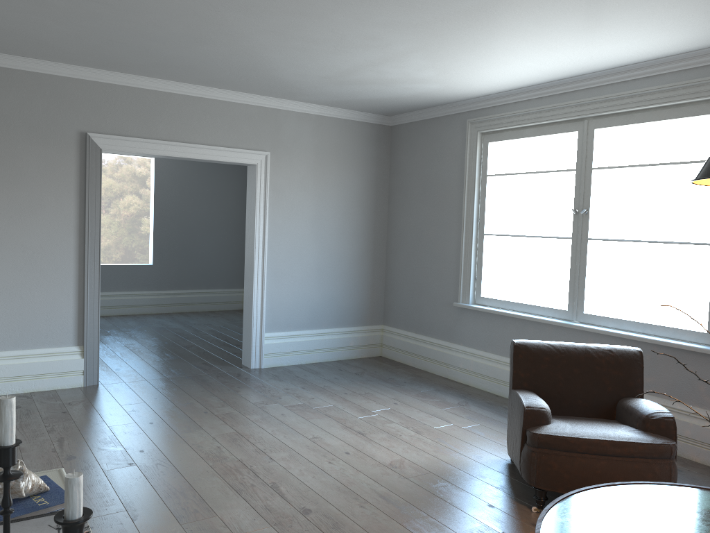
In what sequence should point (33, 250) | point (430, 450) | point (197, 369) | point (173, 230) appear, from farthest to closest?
point (173, 230)
point (197, 369)
point (33, 250)
point (430, 450)

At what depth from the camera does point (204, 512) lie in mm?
3144

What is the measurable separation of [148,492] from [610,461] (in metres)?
2.45

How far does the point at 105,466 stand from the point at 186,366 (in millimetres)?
2615

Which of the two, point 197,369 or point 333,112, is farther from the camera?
point 333,112

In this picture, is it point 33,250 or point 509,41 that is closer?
point 509,41

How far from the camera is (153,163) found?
9600 millimetres

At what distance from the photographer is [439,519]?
3165mm

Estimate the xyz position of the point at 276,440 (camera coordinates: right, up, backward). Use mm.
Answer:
(-536, -1222, -4228)

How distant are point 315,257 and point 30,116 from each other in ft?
9.72

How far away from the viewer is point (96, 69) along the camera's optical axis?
205 inches

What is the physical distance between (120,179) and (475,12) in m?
9.49

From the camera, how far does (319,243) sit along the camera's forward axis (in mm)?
6631

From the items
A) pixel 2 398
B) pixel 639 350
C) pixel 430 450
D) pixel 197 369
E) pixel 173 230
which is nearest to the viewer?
pixel 2 398

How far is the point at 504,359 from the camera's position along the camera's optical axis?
559 centimetres

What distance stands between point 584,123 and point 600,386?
2227mm

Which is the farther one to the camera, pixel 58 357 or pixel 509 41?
pixel 58 357

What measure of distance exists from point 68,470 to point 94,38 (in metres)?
2.90

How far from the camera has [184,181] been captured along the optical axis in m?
9.83

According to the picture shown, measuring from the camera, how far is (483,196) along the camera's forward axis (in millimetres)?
5875

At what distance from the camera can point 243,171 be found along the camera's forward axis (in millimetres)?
10366

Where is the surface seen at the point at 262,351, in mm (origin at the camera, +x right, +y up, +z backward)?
(-949, -911, -6302)

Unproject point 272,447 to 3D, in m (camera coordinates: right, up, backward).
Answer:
(-0.55, -1.23, -4.10)
